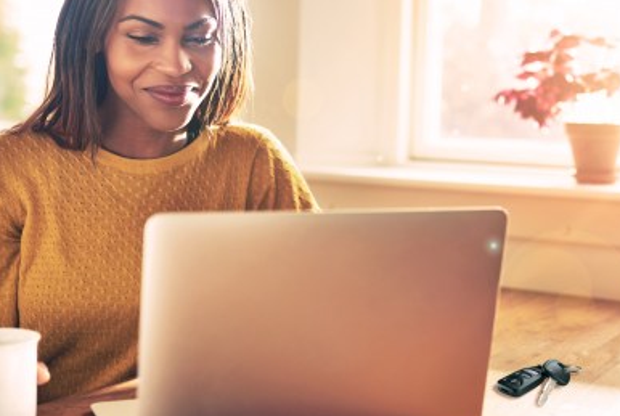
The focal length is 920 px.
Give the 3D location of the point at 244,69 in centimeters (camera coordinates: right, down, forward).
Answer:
(-11, -23, 150)

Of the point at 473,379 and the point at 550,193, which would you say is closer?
the point at 473,379

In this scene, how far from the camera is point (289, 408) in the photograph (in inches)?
31.0

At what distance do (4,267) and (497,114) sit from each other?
128cm

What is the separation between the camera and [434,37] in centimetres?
226

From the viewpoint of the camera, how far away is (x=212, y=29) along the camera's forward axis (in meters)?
1.33

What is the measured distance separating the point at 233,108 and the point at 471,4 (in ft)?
3.08

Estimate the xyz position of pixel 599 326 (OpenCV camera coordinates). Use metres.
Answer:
(0.47, 0.19, 1.46)

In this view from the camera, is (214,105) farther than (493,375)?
Yes

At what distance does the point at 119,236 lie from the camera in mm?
1346

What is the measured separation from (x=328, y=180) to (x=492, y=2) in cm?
60

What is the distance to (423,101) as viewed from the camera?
89.3 inches

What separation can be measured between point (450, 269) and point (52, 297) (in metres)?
0.70

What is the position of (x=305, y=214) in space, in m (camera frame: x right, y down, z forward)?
(0.00, 0.01, 0.76)

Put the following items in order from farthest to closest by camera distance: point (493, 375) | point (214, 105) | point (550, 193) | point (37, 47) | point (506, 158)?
point (37, 47), point (506, 158), point (550, 193), point (214, 105), point (493, 375)

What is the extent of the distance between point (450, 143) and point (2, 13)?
1.76m

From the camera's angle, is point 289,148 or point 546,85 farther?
point 289,148

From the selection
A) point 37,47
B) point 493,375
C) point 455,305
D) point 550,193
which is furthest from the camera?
point 37,47

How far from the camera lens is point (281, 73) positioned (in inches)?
92.0

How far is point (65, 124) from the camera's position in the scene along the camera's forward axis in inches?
53.9

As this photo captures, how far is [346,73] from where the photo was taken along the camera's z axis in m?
2.29

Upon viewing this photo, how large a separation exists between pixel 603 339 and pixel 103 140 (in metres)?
0.81

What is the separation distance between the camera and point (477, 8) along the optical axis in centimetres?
221
